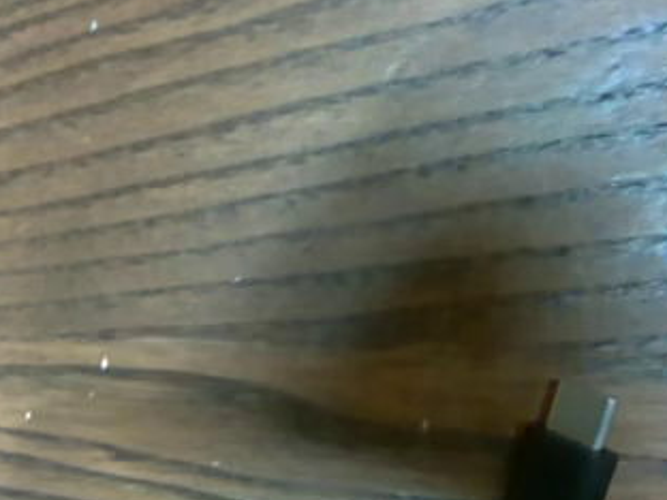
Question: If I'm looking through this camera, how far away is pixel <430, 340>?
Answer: about 10.6 centimeters

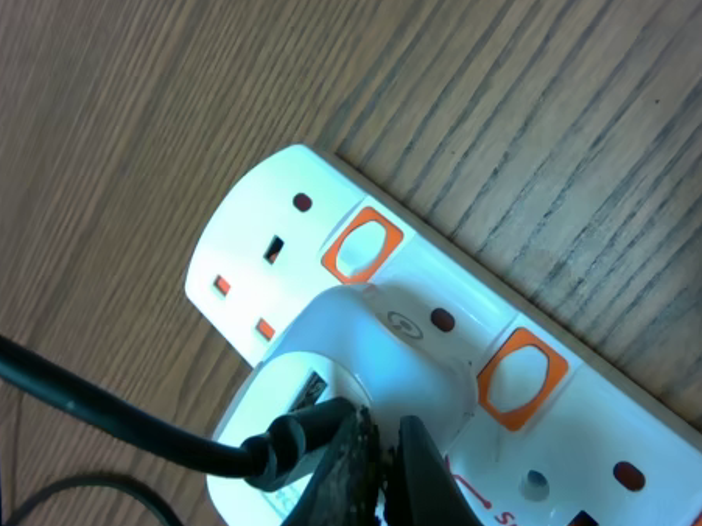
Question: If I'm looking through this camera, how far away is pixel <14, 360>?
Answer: about 7.3 centimeters

